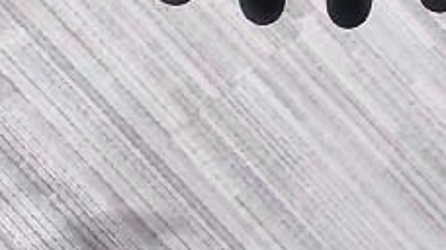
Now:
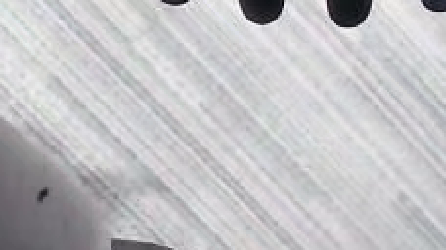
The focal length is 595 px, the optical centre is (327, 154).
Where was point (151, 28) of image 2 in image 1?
[191, 122]
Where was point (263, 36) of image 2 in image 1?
[299, 126]
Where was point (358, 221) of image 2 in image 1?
out of view
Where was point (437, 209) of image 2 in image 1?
out of view
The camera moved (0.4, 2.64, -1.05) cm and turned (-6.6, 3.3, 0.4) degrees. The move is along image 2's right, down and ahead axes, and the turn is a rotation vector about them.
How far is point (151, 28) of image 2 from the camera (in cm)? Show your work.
Same point in image 1: (191, 122)
Lens distortion: small
With the camera's turn undone = (191, 122) rotated by (6.6, -3.3, -0.4) degrees = (152, 53)
Shift in y = 53 − 28 = 25 px
Pixels from centre = 53 − 154 = -101 px
Depth = (focal length × move down − pixels from centre × move ahead) ÷ shift = (595 × 2.64 − (-101) × (-1.05)) ÷ 25 = (1570.8 − 106.05) ÷ 25 = 1464.75 ÷ 25 = 58.6 cm
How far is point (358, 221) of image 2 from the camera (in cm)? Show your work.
Same point in image 1: out of view, so can't triangulate
Depth ≈ 62.2 cm
